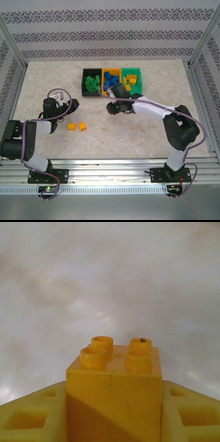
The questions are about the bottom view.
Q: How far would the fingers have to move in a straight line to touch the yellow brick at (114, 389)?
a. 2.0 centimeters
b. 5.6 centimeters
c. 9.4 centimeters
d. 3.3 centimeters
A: a
